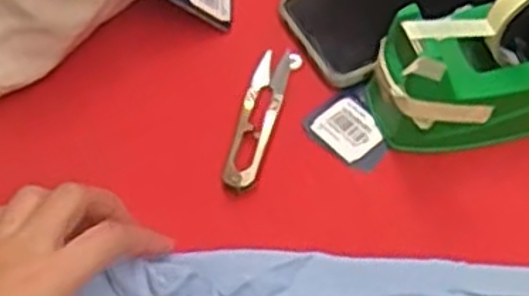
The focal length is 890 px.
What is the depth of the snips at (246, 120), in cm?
52.2
